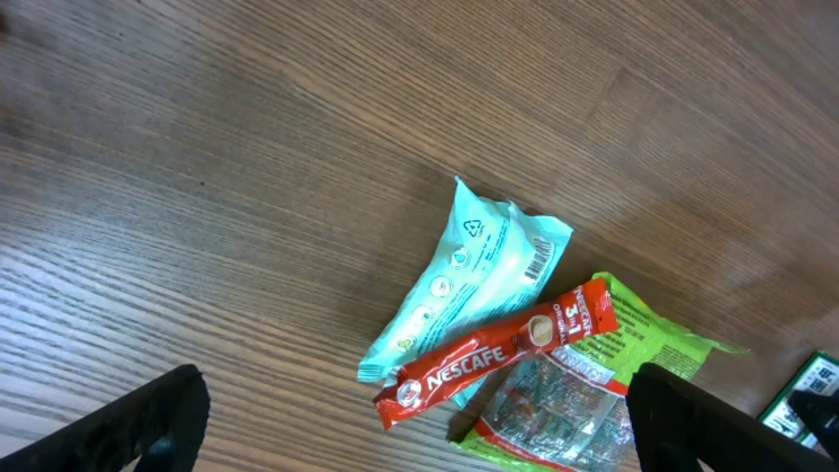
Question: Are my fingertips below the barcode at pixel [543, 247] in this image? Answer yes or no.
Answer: yes

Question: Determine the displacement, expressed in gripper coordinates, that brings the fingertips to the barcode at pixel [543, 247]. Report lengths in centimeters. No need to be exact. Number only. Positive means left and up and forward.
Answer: (-7, -4, 14)

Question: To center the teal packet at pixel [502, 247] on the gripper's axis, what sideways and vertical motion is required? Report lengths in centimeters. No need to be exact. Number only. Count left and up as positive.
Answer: (-4, -3)

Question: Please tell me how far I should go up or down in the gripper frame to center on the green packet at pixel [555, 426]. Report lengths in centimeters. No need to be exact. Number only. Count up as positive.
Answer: -17

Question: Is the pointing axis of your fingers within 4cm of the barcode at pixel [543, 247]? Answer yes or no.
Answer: no

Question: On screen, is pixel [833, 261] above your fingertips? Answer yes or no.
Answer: yes

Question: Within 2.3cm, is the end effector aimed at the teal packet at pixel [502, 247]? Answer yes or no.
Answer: no

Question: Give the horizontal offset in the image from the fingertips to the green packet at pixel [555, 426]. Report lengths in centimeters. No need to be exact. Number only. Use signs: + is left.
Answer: -9

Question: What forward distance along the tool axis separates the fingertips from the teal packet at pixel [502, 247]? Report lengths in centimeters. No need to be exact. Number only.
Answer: 13

